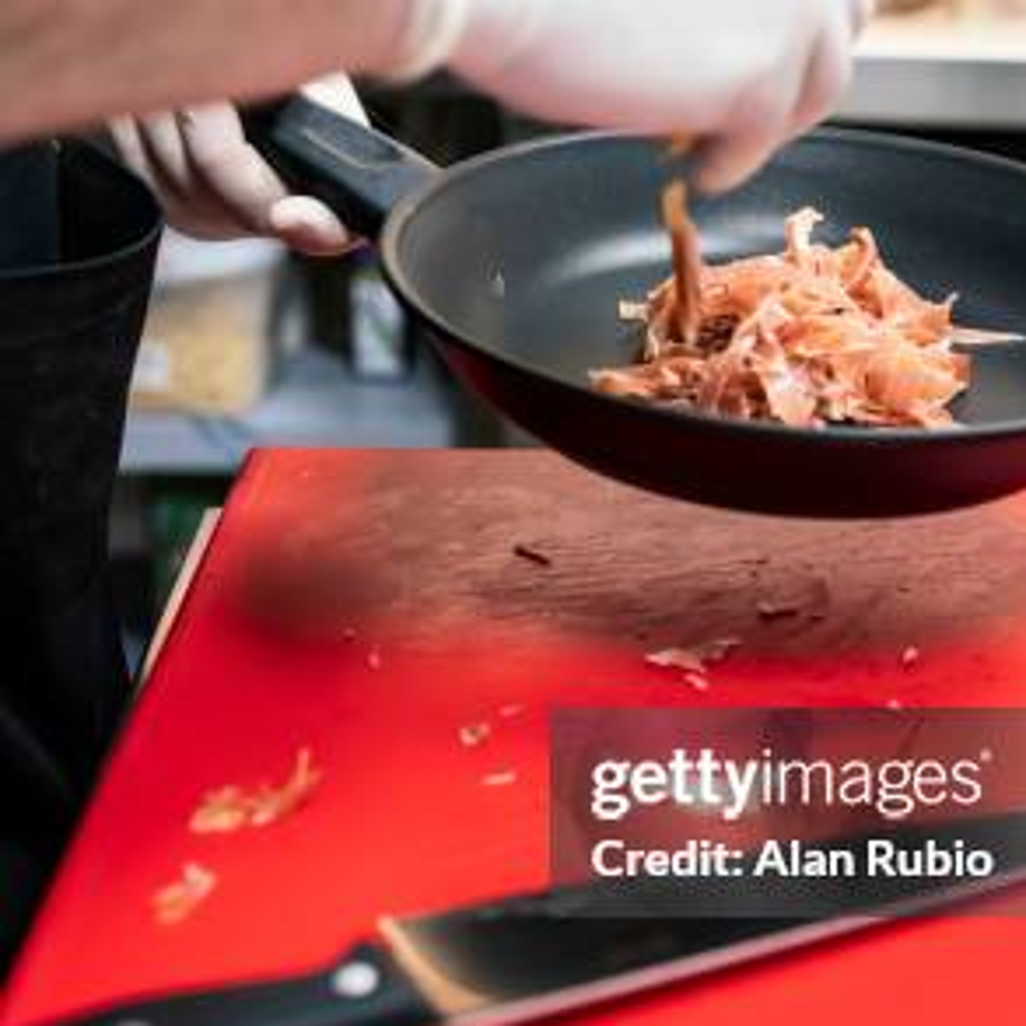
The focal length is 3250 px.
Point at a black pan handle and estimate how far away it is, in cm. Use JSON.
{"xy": [337, 159], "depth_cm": 102.3}
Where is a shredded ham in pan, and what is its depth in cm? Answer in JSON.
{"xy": [796, 334], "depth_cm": 105.7}
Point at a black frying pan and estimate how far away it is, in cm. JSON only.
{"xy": [929, 218], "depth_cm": 113.8}
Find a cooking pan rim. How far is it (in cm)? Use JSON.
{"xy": [835, 428], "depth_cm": 92.2}
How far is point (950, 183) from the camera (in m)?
1.13
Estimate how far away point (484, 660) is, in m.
1.01
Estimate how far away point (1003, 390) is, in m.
1.09
